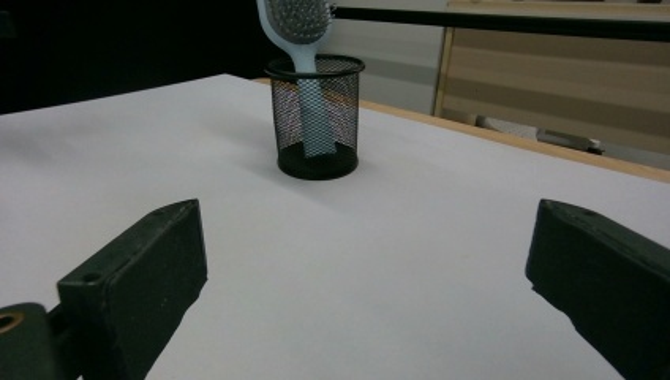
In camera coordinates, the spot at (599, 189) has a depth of 31.6 centimeters.
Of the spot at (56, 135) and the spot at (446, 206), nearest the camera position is the spot at (446, 206).
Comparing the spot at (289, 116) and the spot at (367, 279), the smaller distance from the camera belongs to the spot at (367, 279).
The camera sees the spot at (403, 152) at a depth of 38.2 centimeters.
